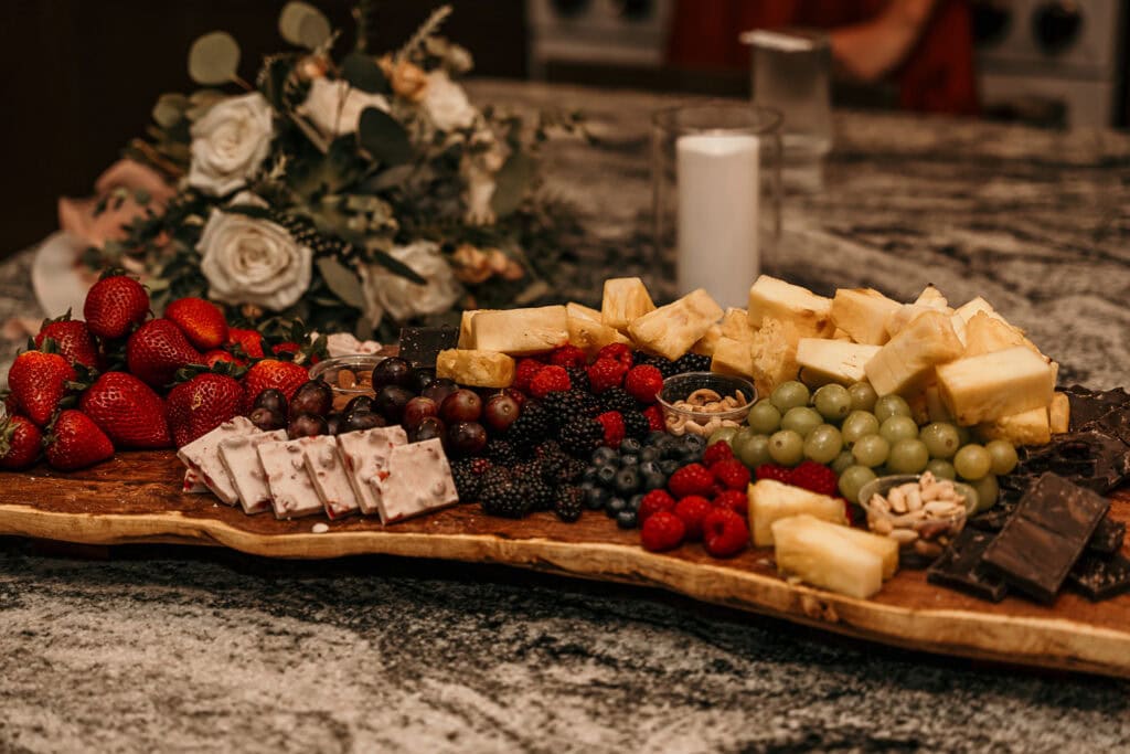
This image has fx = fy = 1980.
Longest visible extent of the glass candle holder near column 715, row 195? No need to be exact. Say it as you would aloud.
sixteen centimetres
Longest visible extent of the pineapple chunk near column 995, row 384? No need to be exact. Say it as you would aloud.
seven centimetres
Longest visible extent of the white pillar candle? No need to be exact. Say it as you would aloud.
fourteen centimetres
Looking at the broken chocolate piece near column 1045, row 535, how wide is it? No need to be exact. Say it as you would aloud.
four centimetres
